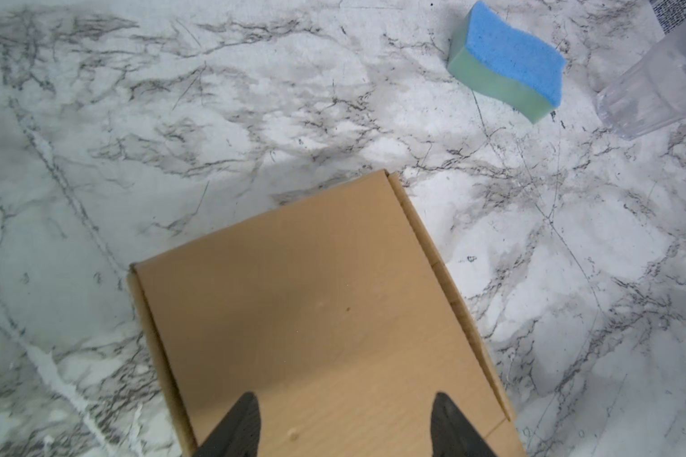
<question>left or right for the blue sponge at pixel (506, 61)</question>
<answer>right</answer>
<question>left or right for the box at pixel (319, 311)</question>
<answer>left</answer>
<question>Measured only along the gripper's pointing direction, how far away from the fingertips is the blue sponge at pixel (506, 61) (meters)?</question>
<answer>0.254 meters</answer>
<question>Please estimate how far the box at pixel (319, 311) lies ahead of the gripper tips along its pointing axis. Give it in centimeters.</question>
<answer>6.7 centimeters</answer>
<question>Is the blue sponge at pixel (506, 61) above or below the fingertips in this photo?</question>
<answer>above</answer>
